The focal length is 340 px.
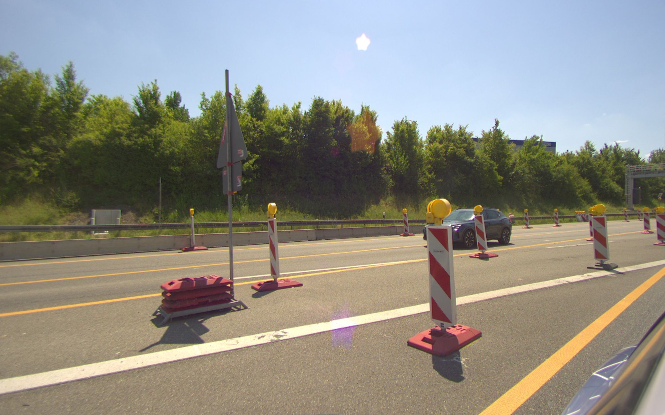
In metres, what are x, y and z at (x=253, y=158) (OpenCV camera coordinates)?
(-5.92, -3.38, 27.07)

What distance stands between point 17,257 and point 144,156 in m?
15.7

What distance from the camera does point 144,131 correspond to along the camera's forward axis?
25.5 meters

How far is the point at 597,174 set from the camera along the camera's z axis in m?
57.8

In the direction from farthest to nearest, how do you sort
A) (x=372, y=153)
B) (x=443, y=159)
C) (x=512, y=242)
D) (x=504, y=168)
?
1. (x=504, y=168)
2. (x=443, y=159)
3. (x=372, y=153)
4. (x=512, y=242)

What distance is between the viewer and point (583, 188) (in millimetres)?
53357

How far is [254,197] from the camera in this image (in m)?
28.2

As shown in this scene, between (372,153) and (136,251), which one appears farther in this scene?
(372,153)

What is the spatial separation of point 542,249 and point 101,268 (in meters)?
13.6

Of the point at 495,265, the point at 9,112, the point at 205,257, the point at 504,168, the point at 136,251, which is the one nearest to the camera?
the point at 495,265

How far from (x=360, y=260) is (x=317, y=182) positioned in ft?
72.8

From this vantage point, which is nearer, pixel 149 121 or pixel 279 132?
pixel 149 121

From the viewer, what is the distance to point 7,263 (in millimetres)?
9845

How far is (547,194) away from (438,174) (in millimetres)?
18511

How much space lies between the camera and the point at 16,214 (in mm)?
20161

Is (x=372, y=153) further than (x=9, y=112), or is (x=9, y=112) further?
(x=372, y=153)

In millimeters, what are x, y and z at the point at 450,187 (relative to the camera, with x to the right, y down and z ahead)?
(14413, -1783, 40535)

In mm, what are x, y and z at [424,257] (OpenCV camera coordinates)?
(2873, 1533, 10241)

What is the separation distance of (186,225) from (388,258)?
1401 centimetres

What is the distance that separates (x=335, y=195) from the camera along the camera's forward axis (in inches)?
1263

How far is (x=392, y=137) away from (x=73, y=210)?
32.7 metres

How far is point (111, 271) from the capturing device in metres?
8.20

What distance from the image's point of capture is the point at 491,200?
135 feet
